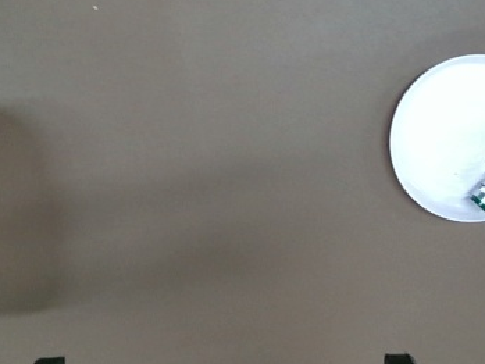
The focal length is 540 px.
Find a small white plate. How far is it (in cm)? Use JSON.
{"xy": [475, 109], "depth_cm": 59.4}
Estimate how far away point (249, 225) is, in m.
0.63
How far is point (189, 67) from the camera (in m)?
0.60
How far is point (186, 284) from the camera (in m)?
0.65
